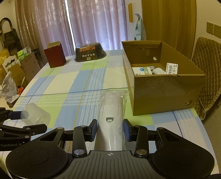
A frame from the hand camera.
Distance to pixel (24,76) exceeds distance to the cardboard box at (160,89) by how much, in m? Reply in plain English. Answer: I'd say 0.737 m.
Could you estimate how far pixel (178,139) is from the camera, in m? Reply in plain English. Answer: 0.063 m, roughly.
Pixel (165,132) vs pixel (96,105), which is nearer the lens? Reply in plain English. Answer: Going with pixel (165,132).
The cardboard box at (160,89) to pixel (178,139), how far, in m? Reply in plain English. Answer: I'd say 0.182 m.
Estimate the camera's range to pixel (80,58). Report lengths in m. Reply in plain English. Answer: Roughly 0.635 m from the viewpoint.
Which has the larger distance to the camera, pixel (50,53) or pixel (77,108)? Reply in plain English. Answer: Pixel (50,53) is farther.
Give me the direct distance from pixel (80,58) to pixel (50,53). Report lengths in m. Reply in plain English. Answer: That's roughly 0.204 m.
